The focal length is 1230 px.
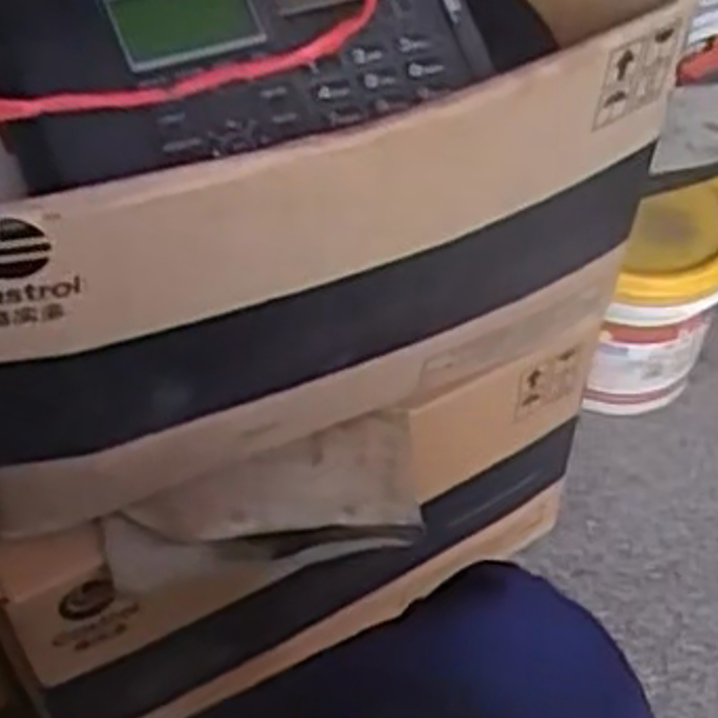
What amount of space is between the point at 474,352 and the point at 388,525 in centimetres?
11.3

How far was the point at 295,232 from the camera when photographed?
552mm

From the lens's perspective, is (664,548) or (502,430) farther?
(664,548)

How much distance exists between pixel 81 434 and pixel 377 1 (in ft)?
0.875

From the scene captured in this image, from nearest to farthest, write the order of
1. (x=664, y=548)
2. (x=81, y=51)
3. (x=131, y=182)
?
(x=131, y=182) < (x=81, y=51) < (x=664, y=548)

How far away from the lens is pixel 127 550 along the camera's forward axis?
67.4 centimetres

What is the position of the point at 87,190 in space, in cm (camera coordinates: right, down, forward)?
(-10.5, -6.5, 49.9)

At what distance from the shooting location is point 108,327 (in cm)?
55.5

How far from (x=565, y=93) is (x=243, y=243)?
0.169m

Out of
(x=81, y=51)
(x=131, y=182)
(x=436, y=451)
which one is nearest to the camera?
(x=131, y=182)

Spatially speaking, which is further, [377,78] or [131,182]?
[377,78]

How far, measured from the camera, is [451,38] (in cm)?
66.2

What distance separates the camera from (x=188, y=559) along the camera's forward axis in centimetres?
67.3

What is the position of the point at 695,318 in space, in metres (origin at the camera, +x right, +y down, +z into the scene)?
(0.266, -0.031, 0.956)

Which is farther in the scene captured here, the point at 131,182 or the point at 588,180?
the point at 588,180

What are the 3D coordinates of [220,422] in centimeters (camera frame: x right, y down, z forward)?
(-7.0, 3.3, 64.1)

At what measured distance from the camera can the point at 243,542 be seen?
2.192 ft

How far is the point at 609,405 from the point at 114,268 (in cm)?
60.5

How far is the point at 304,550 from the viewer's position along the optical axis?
0.680m

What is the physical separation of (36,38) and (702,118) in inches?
22.72

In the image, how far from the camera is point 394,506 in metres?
0.689

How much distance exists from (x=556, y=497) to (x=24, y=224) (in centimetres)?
57.7

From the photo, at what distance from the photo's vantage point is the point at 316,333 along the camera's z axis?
0.621 m
